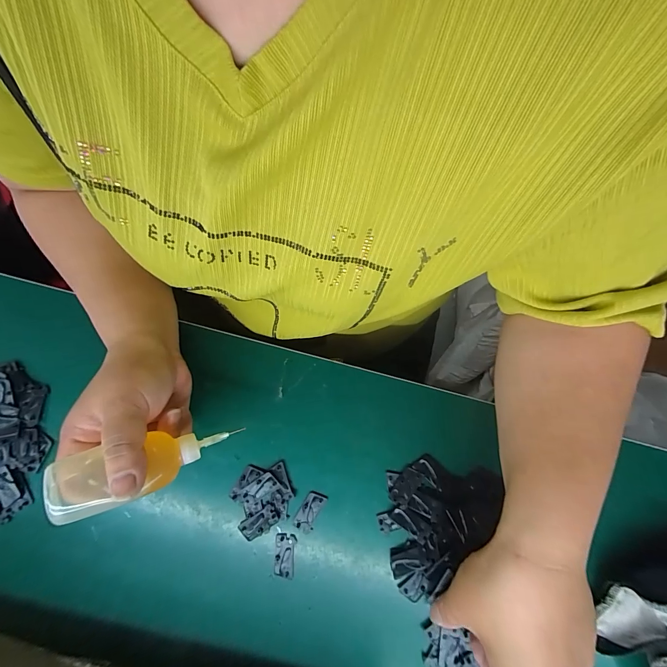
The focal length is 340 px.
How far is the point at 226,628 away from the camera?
0.28m

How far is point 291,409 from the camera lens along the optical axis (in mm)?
319

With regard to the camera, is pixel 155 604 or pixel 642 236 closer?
pixel 642 236

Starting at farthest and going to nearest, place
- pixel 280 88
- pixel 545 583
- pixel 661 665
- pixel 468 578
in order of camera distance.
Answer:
pixel 661 665 > pixel 468 578 > pixel 545 583 > pixel 280 88

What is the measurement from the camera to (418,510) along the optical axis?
0.959ft

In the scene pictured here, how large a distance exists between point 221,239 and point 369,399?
0.642 ft

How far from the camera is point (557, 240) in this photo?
7.59 inches

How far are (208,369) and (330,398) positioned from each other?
11.9 centimetres

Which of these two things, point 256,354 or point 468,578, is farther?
point 256,354

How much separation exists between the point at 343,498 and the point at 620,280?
26.4 centimetres

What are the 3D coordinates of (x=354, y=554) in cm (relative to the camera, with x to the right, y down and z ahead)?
(1.9, 19.3, 29.7)

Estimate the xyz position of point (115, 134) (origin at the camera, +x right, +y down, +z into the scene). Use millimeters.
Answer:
(-119, -109, 185)

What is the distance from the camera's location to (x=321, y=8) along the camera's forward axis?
0.13 meters

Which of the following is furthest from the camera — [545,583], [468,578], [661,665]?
[661,665]

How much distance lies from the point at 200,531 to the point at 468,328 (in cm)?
81.3

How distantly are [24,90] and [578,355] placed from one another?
1.186 feet

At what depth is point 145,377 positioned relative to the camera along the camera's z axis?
24.4 centimetres

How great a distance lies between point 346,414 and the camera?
0.32m

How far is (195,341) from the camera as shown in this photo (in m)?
0.33

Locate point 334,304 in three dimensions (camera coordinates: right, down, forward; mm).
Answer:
(0, -20, 239)

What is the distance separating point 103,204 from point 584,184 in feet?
0.85

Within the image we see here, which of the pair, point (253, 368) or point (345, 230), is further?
point (253, 368)

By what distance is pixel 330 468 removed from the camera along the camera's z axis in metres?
0.31
